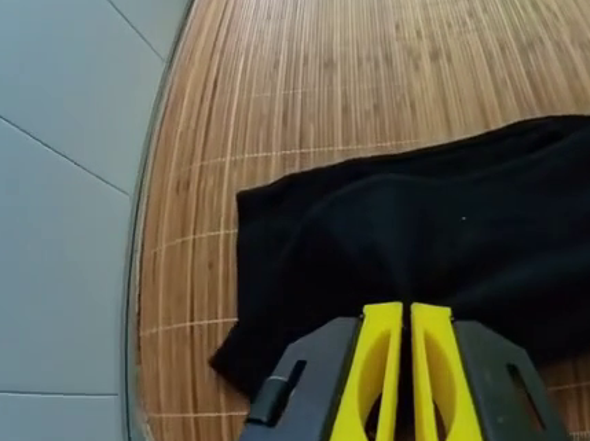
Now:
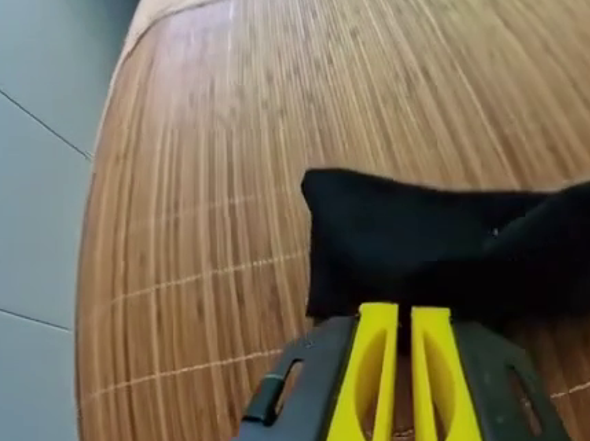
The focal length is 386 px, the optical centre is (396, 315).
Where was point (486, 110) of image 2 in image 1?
out of view
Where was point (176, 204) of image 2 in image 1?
[268, 13]
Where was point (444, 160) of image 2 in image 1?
[458, 5]
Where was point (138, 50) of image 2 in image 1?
out of view
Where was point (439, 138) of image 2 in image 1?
out of view
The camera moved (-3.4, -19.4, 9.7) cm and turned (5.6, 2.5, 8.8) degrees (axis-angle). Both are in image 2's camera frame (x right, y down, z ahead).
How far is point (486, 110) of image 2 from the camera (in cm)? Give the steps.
In image 1: out of view, so can't triangulate
Depth by eye: about 28.6 cm
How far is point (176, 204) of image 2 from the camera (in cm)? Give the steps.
In image 1: (268, 13)
Lens distortion: too large to triangulate
Depth by eye: about 27.7 cm
